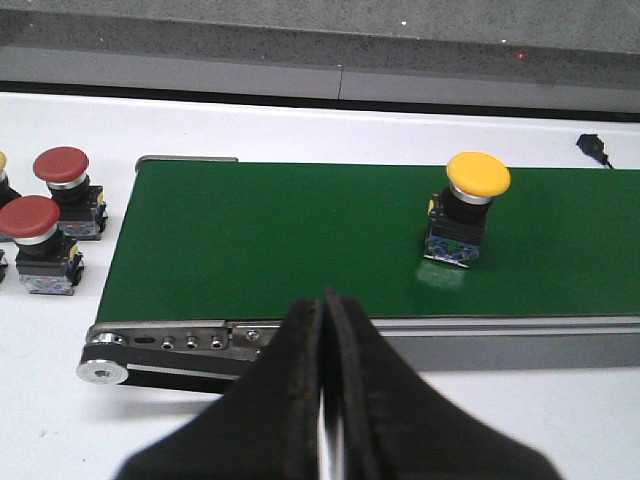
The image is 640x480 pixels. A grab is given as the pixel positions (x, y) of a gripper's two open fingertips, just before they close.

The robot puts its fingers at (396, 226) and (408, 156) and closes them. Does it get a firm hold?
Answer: No

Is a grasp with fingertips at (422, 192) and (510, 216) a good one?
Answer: Yes

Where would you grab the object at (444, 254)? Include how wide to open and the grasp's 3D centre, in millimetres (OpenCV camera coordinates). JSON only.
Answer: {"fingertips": [[420, 195], [511, 215]], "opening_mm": 60, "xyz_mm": [96, -8, 327]}

